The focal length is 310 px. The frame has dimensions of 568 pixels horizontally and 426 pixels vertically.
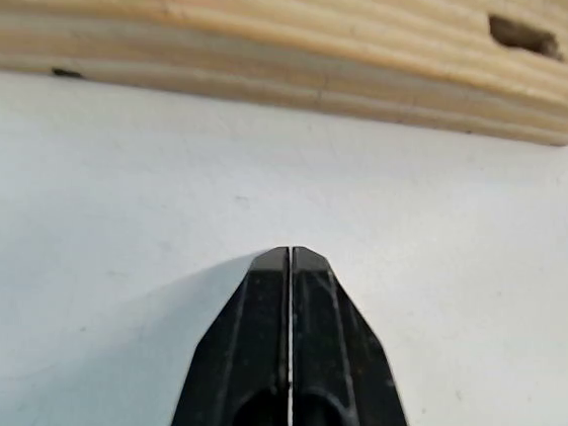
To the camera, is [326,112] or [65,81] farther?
[326,112]

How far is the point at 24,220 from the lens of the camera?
0.274ft

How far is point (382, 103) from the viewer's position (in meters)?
0.120

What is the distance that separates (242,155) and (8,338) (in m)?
0.081

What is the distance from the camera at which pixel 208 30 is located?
82mm

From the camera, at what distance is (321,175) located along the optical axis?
114 millimetres

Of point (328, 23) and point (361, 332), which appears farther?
point (328, 23)

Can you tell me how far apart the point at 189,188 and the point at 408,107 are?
90 millimetres

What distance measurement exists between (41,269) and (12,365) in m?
0.024

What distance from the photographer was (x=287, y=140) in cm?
11.3

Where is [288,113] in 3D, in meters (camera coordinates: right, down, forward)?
(0.002, -0.037, 0.116)

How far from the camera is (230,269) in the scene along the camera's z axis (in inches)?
3.77

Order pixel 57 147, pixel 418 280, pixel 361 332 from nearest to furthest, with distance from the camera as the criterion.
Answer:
pixel 361 332 < pixel 57 147 < pixel 418 280

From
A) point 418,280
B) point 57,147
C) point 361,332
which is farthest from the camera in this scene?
point 418,280

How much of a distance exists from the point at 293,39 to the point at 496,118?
10.7 centimetres

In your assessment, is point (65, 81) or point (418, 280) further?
point (418, 280)

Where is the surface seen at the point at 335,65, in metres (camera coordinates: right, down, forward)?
(0.016, -0.046, 0.098)

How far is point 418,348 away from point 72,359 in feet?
0.356

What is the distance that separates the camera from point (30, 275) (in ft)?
0.266

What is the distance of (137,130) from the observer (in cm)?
9.6

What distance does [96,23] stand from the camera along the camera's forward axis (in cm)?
7.7

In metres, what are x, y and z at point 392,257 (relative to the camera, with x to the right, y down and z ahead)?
(0.041, 0.017, 0.116)
